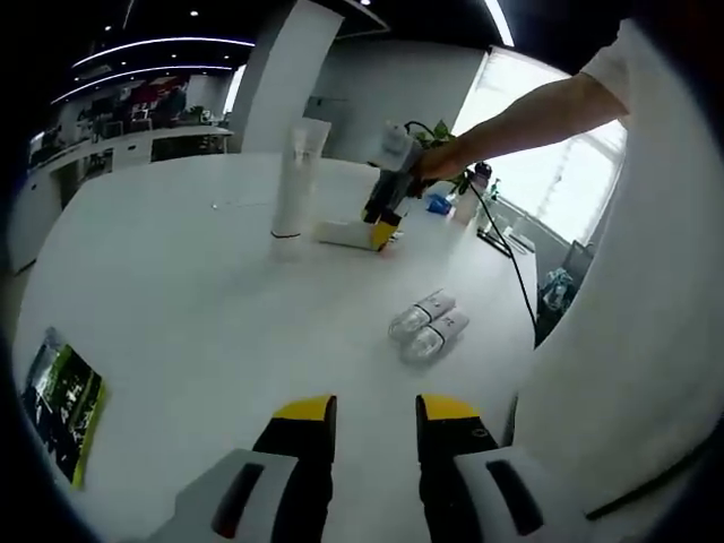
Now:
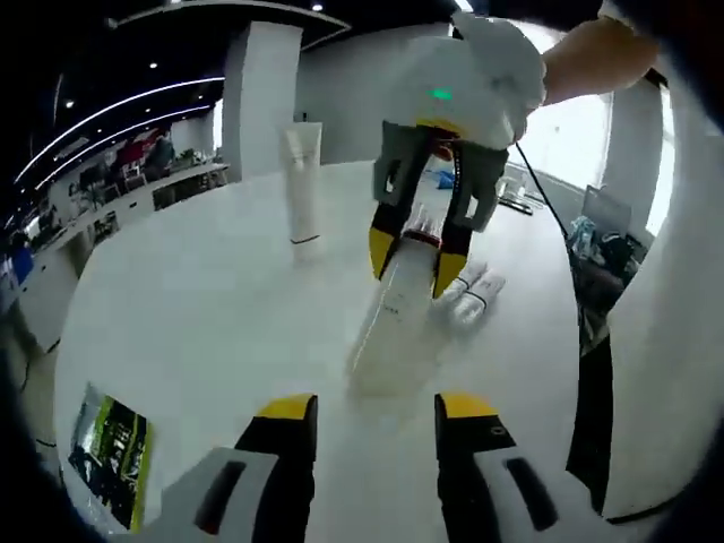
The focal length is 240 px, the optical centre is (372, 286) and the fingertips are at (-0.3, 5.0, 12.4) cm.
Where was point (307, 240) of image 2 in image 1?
[288, 236]
